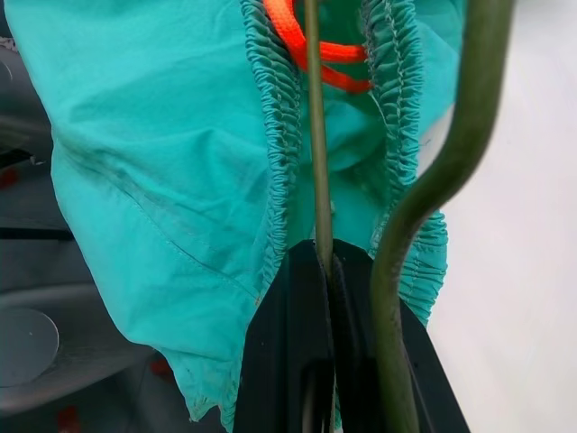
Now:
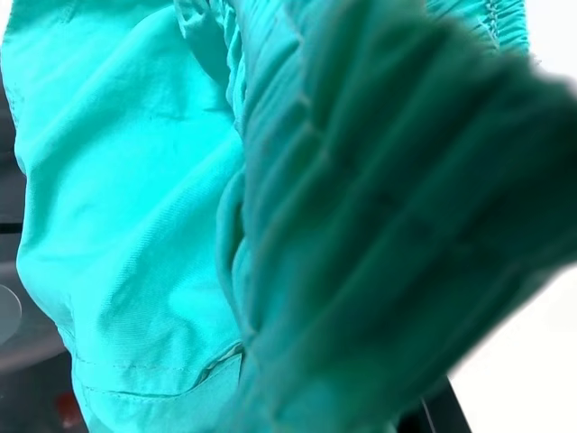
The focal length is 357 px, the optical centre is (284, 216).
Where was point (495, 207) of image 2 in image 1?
out of view
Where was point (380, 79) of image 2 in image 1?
out of view
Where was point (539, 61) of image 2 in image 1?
out of view
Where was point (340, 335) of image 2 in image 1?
out of view
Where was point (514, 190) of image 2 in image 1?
out of view
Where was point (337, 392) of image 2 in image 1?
out of view
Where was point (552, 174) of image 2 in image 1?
out of view
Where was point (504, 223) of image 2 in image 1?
out of view
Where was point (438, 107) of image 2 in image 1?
out of view
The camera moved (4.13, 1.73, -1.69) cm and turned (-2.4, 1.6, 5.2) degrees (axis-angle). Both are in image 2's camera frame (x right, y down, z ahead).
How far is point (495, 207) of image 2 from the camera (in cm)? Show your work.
Same point in image 1: out of view, so can't triangulate
Depth by eye ≈ 7.7 cm
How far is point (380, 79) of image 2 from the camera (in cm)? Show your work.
Same point in image 1: out of view, so can't triangulate
Depth by eye ≈ 8.0 cm
